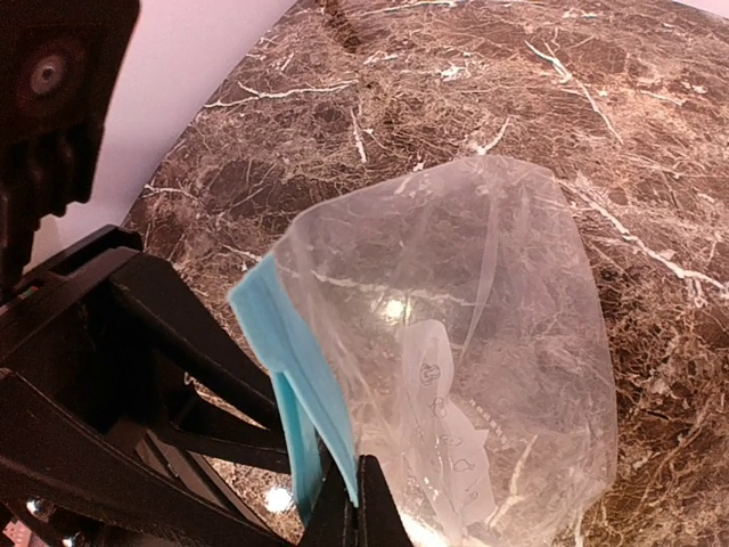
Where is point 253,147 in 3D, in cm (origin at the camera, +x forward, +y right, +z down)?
(45.5, -12.5, -15.7)

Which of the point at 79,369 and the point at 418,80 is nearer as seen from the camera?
the point at 79,369

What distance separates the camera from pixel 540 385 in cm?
23.2

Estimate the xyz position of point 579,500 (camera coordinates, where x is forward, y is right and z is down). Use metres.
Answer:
(0.191, 0.143, 0.144)

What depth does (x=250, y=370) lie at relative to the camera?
0.094 metres

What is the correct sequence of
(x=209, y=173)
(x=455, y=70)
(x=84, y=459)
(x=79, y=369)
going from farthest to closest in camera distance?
(x=209, y=173) → (x=455, y=70) → (x=79, y=369) → (x=84, y=459)

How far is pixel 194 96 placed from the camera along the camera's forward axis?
0.581 metres

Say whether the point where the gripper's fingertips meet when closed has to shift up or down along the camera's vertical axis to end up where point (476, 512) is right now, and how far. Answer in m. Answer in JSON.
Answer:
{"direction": "down", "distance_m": 0.104}

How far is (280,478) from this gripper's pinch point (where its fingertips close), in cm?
22.6

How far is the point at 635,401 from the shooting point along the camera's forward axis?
0.199 m

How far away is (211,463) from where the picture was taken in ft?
1.021

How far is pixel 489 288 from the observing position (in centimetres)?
27.2

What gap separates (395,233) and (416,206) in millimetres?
29

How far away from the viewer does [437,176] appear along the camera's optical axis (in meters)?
0.324

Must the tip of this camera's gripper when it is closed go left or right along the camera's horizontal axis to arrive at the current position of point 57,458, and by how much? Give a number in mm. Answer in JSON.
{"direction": "left", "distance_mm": 55}

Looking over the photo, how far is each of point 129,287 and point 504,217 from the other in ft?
0.889

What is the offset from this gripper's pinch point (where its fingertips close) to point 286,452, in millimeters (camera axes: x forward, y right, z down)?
(8, -19, -2)

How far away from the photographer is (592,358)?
223mm

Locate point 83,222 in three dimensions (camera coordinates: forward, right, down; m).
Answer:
(0.514, -0.429, -0.082)

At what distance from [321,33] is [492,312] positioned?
481 mm

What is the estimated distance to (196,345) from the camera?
91 millimetres

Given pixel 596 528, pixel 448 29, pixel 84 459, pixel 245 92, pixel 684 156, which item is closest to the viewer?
pixel 84 459

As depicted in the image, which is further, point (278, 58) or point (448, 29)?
point (278, 58)

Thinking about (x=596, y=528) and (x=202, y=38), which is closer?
(x=596, y=528)

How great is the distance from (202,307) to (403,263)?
0.736ft

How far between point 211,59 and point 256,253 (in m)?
0.434

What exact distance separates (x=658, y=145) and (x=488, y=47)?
0.213 metres
